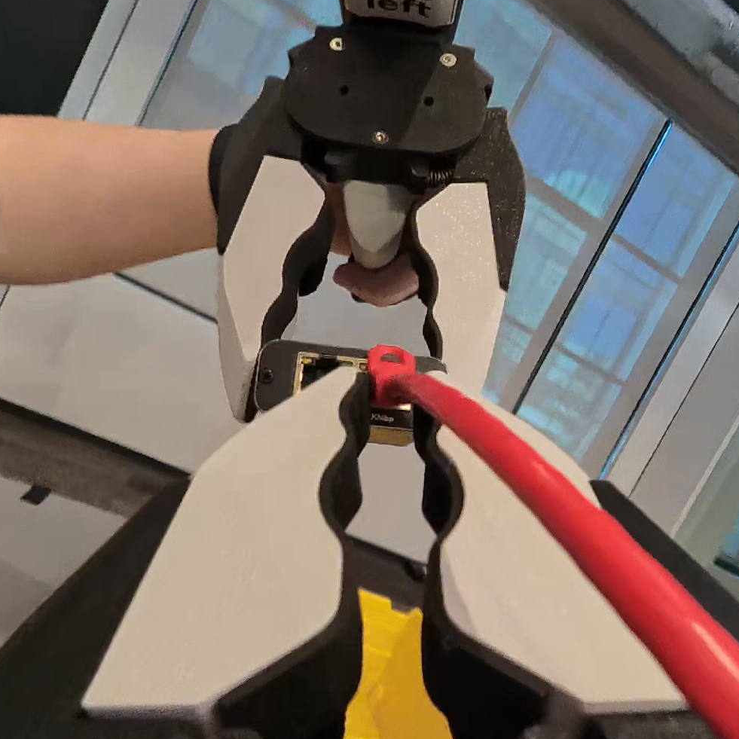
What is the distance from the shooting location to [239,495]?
0.093 meters

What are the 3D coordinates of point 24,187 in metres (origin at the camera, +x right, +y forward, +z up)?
(-0.180, 0.338, 0.094)

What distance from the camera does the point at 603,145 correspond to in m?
3.210

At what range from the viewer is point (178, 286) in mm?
2867

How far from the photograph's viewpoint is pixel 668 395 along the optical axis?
345.3 cm

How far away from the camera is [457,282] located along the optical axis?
0.202 metres

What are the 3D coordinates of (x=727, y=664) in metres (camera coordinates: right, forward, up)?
(0.040, 0.063, -0.033)

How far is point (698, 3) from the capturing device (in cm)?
221.6

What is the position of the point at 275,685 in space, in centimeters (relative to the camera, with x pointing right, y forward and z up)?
(-1.0, 6.5, -3.5)

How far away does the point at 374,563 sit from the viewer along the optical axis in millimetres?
3061

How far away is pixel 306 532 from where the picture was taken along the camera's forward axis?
0.084m

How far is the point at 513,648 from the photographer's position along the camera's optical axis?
0.066 meters
